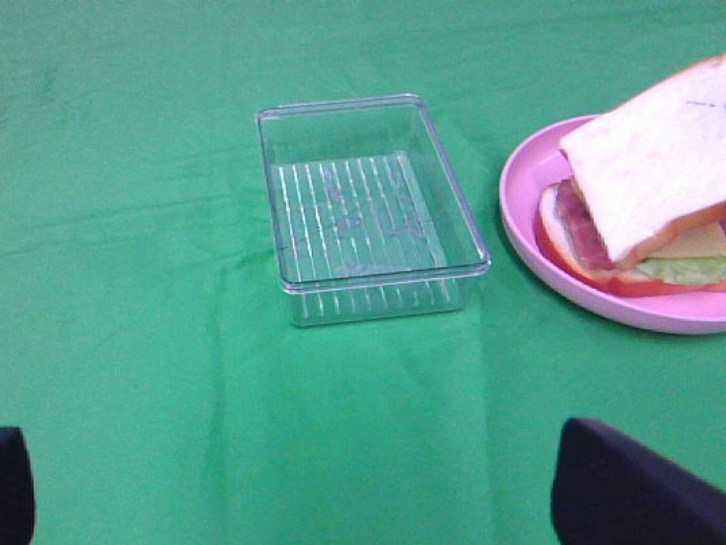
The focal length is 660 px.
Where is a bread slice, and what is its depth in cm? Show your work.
Position in the image: (647, 161)
Edges: (637, 96), (702, 225)
Size in pixels = sqrt((702 - 637)^2 + (225 - 96)^2) = 144 px
Physical size ≈ 9.8 cm
Distance = focal length * physical size / size in pixels = 660 * 9.8 / 144 = 44.9 cm
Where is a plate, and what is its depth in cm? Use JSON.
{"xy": [535, 165], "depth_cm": 52.3}
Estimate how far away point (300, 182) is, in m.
0.542
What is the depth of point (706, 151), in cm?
41.3
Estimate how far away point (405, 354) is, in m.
0.432
